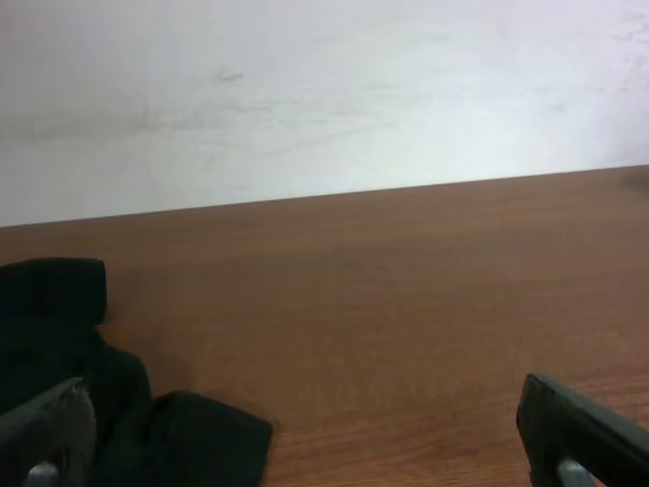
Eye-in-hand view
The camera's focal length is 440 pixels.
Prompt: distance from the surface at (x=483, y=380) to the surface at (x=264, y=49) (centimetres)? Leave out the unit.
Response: 44

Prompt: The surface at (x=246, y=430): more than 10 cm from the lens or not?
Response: Yes

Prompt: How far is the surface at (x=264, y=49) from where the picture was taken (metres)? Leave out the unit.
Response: 0.54

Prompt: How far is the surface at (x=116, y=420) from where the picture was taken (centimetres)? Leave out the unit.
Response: 26

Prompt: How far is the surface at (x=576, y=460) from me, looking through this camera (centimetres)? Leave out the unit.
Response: 8

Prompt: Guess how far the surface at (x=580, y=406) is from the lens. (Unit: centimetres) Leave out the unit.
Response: 8

